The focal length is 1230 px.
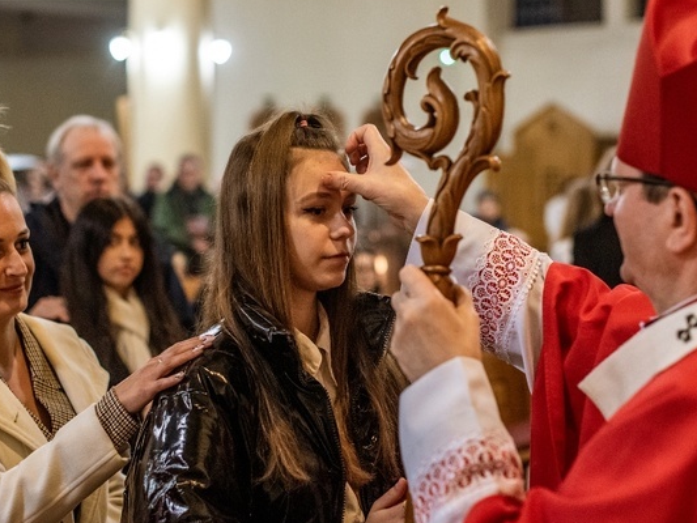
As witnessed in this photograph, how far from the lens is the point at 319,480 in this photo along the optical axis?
6.79 feet

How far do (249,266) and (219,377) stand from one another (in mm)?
238

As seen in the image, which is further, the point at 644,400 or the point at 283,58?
the point at 283,58

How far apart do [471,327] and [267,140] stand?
2.11 feet

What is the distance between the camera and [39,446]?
2.55m

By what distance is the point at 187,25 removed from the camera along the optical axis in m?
12.2

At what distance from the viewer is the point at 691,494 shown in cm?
155

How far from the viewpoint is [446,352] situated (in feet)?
5.77

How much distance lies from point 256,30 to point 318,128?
12128 mm

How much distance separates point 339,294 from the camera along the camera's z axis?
239cm

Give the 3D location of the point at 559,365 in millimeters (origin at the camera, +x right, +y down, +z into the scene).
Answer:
(389, 192, 2274)

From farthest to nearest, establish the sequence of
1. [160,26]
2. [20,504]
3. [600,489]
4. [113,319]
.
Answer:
1. [160,26]
2. [113,319]
3. [20,504]
4. [600,489]

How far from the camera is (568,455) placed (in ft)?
7.24

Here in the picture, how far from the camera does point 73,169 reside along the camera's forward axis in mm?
4590

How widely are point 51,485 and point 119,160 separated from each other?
282 cm

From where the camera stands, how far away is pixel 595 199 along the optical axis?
211 inches

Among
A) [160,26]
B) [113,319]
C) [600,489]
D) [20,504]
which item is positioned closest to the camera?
[600,489]

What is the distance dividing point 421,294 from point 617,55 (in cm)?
1224

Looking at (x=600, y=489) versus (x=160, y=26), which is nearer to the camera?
(x=600, y=489)

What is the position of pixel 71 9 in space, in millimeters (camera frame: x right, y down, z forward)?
(-3727, -3384, 16425)

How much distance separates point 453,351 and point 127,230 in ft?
8.42

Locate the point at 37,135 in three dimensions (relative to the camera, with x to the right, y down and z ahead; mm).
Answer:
(-4822, -1955, 18926)

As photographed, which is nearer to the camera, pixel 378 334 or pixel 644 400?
pixel 644 400
